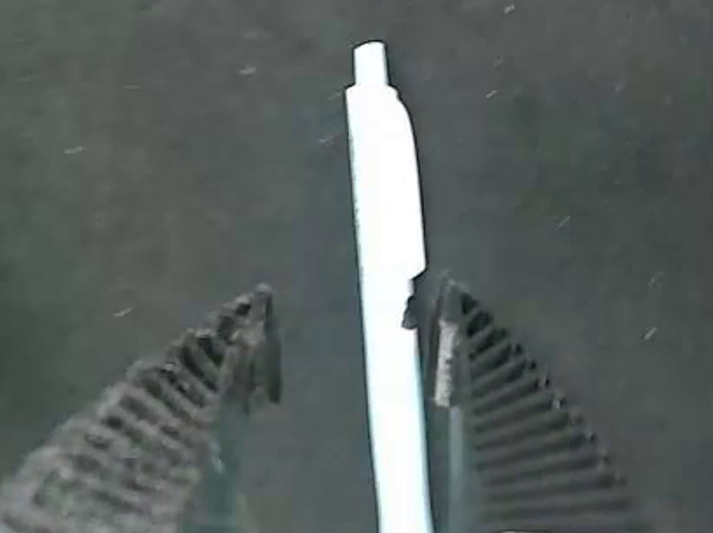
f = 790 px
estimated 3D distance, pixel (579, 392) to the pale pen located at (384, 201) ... 74 mm
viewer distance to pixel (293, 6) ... 198 mm
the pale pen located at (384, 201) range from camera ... 201 mm
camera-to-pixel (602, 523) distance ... 87 mm
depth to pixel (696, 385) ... 216 mm
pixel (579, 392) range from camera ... 215 mm
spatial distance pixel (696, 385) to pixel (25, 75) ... 194 mm
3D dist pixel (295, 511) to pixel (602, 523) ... 143 mm
